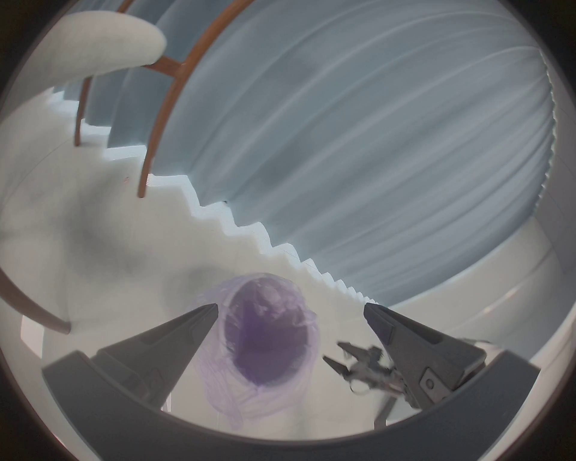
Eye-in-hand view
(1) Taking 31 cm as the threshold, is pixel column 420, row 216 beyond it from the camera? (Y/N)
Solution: Y
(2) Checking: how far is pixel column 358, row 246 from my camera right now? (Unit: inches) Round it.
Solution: 31 in
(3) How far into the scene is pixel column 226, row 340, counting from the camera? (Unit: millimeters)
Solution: 184 mm
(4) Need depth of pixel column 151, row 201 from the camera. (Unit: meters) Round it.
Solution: 0.40 m
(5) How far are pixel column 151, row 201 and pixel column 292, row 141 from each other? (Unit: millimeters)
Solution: 499 mm
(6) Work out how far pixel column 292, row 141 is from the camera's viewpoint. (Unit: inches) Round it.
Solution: 18 in
